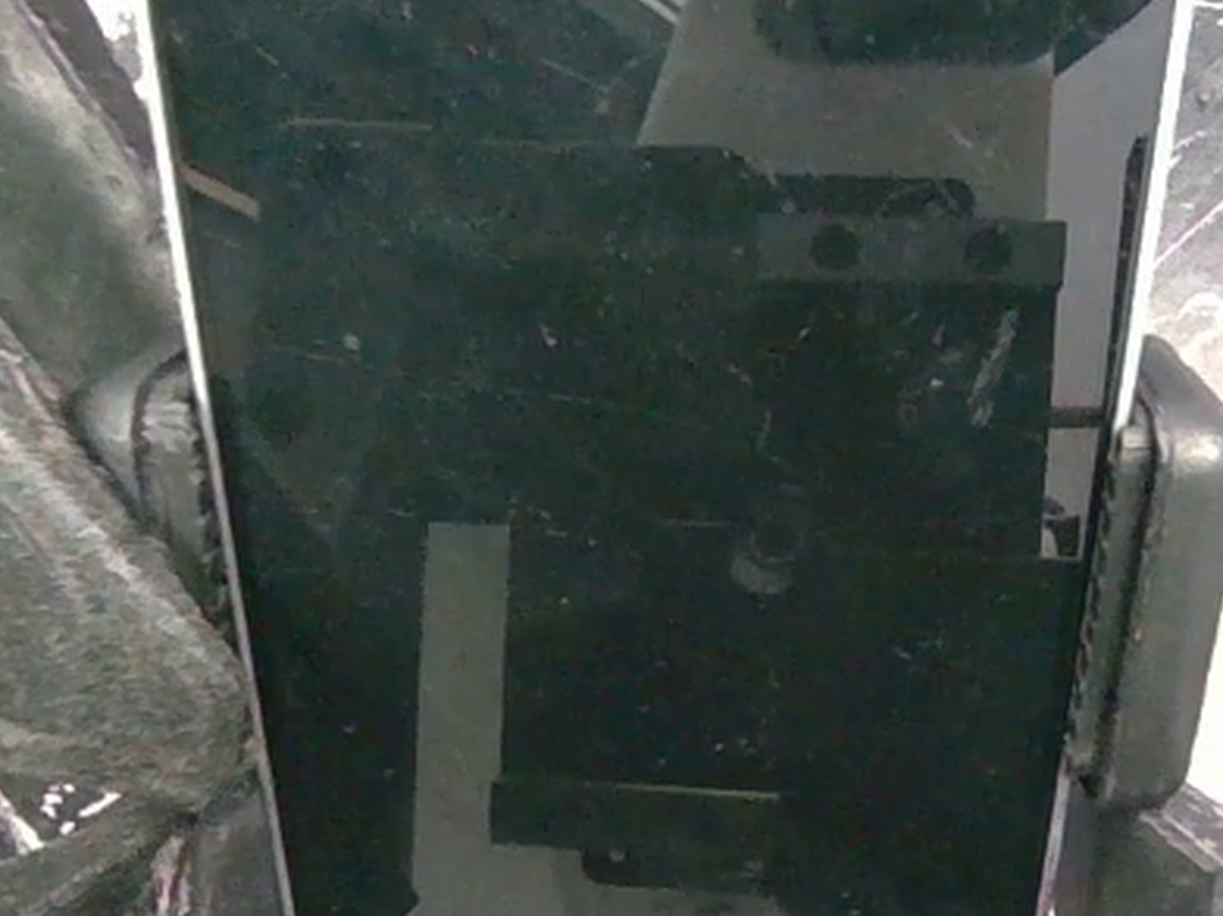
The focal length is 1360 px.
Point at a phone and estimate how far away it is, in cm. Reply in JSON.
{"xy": [661, 120], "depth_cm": 8.8}
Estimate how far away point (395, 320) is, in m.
0.09
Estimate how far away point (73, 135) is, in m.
0.11
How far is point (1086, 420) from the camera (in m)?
0.10
